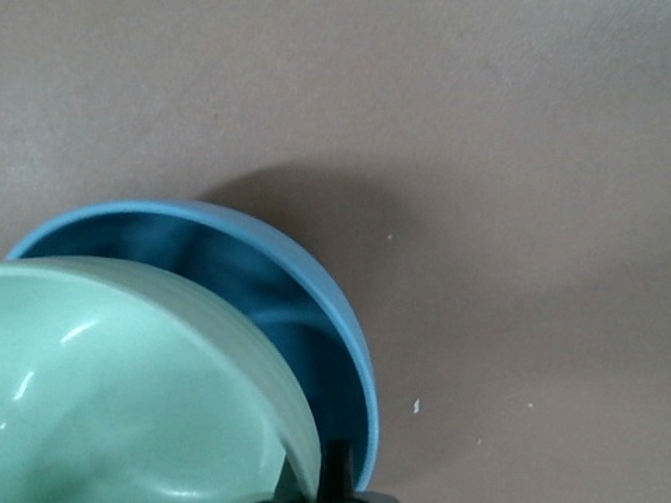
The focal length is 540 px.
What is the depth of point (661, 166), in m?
0.185
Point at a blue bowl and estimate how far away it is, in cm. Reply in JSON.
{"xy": [285, 313], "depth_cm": 19.5}
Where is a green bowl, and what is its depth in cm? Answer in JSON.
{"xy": [88, 411], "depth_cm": 17.3}
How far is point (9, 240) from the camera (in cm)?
22.1
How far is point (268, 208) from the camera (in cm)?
20.5
